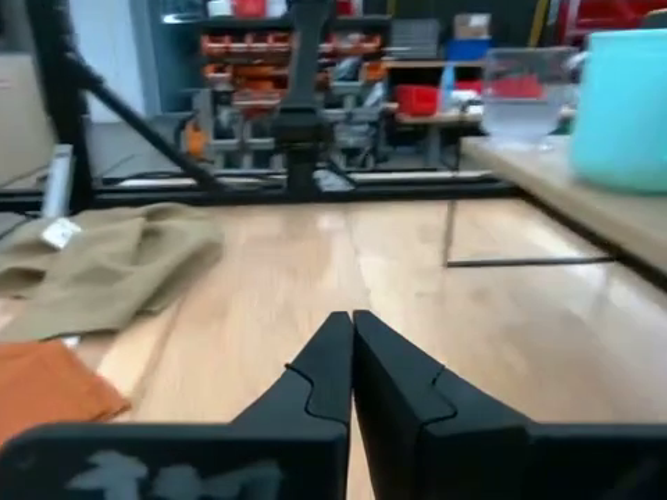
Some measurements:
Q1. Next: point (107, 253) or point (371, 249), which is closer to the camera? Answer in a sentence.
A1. The closer one is point (107, 253).

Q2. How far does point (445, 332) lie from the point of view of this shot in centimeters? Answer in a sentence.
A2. It's roughly 40.6 centimeters from the lens.

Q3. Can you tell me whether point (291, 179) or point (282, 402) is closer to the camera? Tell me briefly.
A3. Should be point (282, 402).

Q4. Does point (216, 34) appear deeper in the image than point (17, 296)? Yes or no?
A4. yes

